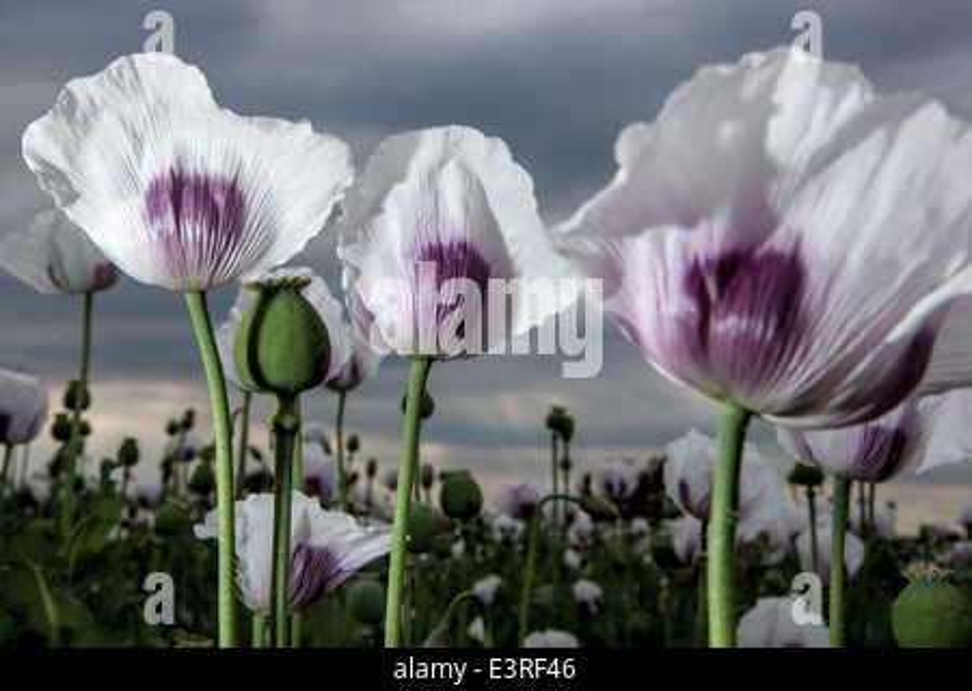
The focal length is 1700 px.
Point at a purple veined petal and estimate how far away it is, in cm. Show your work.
Pixel: (184, 175)
Edge pixels: (24, 132), (327, 219)
Apparent size = √((327 - 24)² + (219 - 132)²) = 315 px
True size ≈ 10.5 cm
Distance = focal length × true size / apparent size = 1700 × 10.5 / 315 = 56.7 cm
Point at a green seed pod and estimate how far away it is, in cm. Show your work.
Pixel: (281, 340)
Edge pixels: (279, 279), (284, 394)
Apparent size = √((284 - 279)² + (394 - 279)²) = 115 px
True size ≈ 3.7 cm
Distance = focal length × true size / apparent size = 1700 × 3.7 / 115 = 54.7 cm
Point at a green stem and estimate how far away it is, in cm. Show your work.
Pixel: (223, 465)
Edge pixels: (201, 292), (232, 646)
Apparent size = √((232 - 201)² + (646 - 292)²) = 355 px
True size ≈ 11.0 cm
Distance = focal length × true size / apparent size = 1700 × 11.0 / 355 = 52.7 cm
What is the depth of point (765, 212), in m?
0.435
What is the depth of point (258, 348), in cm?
54.9
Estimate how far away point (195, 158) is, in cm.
57.3
